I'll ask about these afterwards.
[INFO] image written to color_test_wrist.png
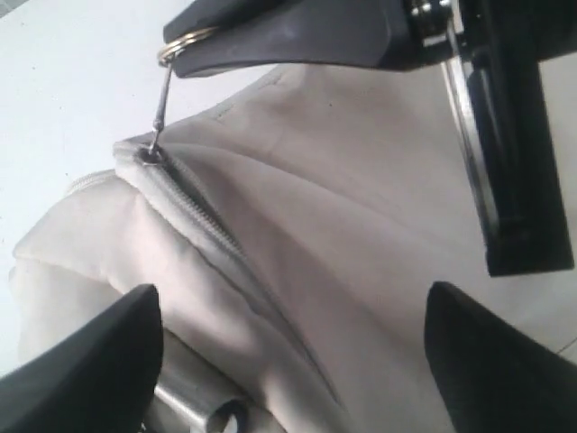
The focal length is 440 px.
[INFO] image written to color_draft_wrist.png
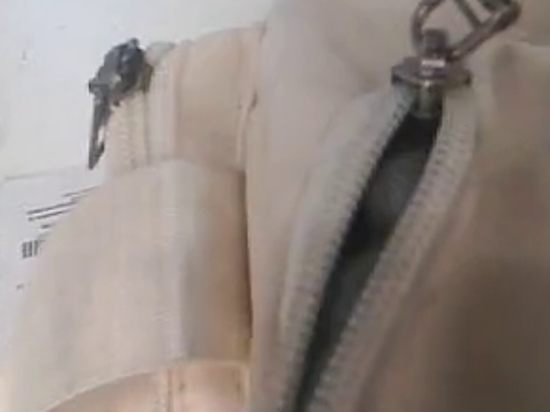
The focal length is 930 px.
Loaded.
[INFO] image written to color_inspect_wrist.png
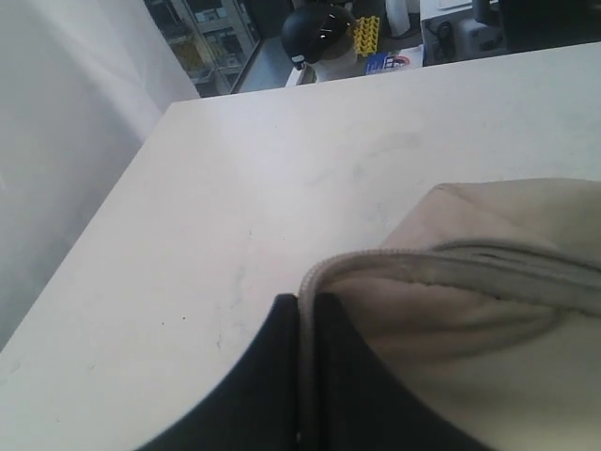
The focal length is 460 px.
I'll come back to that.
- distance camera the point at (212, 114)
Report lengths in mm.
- Somewhere near 745 mm.
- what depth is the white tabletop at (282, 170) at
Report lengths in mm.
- Its depth is about 567 mm.
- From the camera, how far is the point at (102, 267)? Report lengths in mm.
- Roughly 559 mm.
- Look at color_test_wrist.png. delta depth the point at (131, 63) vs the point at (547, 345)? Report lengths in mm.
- Roughly 229 mm.
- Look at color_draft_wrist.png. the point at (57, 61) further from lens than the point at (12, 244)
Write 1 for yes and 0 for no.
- 1
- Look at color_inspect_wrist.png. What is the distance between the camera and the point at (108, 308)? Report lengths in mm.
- The camera is 503 mm from the point at (108, 308).
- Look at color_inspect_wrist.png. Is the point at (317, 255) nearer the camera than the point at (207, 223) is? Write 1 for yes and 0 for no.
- 1
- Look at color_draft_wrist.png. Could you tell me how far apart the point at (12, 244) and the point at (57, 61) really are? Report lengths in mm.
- About 112 mm apart.
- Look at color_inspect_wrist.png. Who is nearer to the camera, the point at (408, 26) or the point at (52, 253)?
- Going with the point at (52, 253).
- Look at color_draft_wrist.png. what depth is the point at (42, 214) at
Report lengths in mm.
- Looks like 366 mm.
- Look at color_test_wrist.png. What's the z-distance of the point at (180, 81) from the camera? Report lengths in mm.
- The depth is 443 mm.
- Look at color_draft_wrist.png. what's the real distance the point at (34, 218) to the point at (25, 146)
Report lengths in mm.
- I'd say 44 mm.
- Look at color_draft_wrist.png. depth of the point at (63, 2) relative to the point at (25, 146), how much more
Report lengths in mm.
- Around 72 mm, I think.
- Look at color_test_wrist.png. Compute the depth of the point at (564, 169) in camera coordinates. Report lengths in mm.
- Looks like 302 mm.
